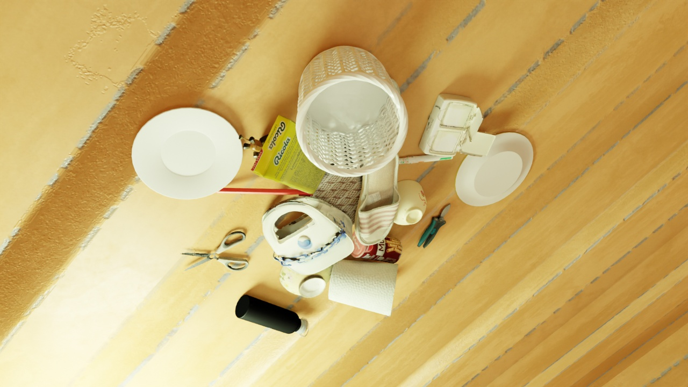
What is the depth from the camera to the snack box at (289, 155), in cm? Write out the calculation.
Opposite edges: (262, 144), (325, 173)
Physical size across the line of sight ~ 14.0 cm
Size in the image = sqrt((325 - 262)**2 + (173 - 144)**2) = 69 px
Focal length ~ 490 px
Depth = focal length * physical size / size in the image = 490 * 14.0 / 69 = 99.4 cm
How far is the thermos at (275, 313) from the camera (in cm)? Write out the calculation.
Opposite edges: (236, 304), (307, 330)
Physical size across the line of sight ~ 20.2 cm
Size in the image = sqrt((307 - 236)**2 + (330 - 304)**2) = 76 px
Depth = focal length * physical size / size in the image = 490 * 20.2 / 76 = 130.2 cm
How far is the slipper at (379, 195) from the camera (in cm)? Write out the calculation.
Opposite edges: (394, 157), (378, 243)
Physical size across the line of sight ~ 19.8 cm
Size in the image = sqrt((394 - 378)**2 + (243 - 157)**2) = 87 px
Depth = focal length * physical size / size in the image = 490 * 19.8 / 87 = 111.5 cm
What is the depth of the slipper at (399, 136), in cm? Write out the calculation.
Opposite edges: (393, 79), (366, 174)
Physical size across the line of sight ~ 21.6 cm
Size in the image = sqrt((393 - 366)**2 + (174 - 79)**2) = 99 px
Depth = focal length * physical size / size in the image = 490 * 21.6 / 99 = 106.9 cm
